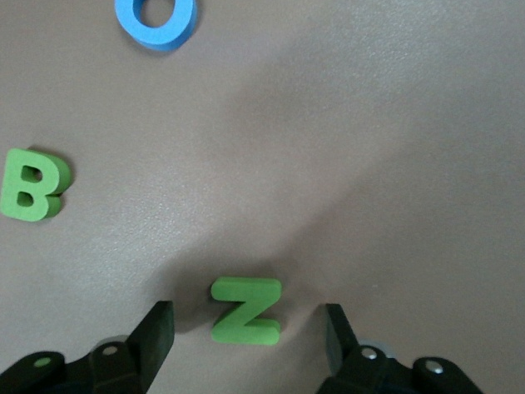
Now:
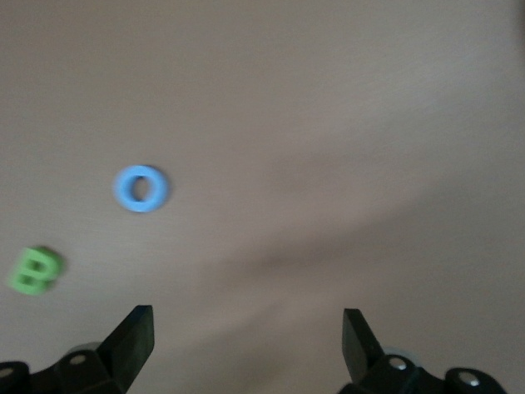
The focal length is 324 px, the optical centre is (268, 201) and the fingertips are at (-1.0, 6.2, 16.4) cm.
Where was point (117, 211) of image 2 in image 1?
[124, 48]
